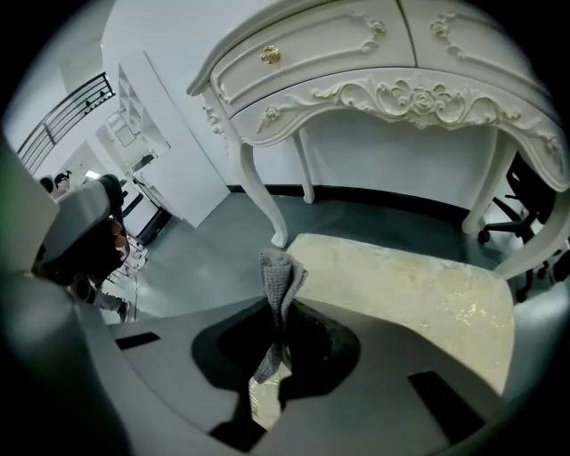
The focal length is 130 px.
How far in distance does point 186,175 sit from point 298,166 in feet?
3.684

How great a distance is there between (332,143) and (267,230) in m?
0.649

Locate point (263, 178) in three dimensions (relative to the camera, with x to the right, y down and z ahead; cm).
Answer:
(-16.2, -42.2, 105.0)

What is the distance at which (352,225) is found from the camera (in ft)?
2.237

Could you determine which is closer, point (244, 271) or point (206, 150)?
point (244, 271)

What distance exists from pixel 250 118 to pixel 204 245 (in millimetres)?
1108

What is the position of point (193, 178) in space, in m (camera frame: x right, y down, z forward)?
(-0.895, -0.518, 1.156)

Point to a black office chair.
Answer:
[525,200]

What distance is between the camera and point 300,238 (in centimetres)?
20.3

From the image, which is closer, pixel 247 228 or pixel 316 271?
pixel 316 271

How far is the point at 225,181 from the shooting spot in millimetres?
1392

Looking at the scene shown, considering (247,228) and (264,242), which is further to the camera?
(247,228)

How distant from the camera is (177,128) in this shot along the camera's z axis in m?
0.881

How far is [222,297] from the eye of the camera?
2.387ft

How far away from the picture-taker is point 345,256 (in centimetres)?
14.9

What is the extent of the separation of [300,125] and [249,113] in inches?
4.49

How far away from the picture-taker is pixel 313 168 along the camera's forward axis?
755 millimetres

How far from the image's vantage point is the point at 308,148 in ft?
2.177
